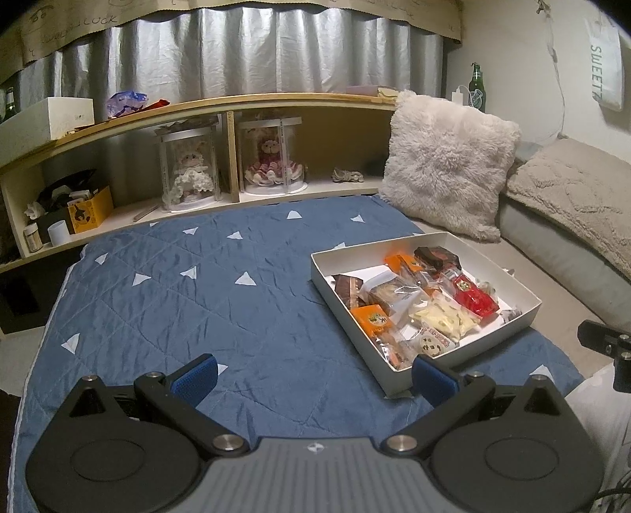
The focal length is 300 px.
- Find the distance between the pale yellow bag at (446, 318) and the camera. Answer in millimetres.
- 393mm.
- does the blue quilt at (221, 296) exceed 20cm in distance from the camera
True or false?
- True.
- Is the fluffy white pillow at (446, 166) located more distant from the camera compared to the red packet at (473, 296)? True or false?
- True.
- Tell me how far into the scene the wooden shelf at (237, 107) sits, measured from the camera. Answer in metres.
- 0.603m.
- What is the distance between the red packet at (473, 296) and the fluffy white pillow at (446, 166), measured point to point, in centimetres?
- 39.1cm.
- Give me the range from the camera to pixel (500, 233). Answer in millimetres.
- 703mm.
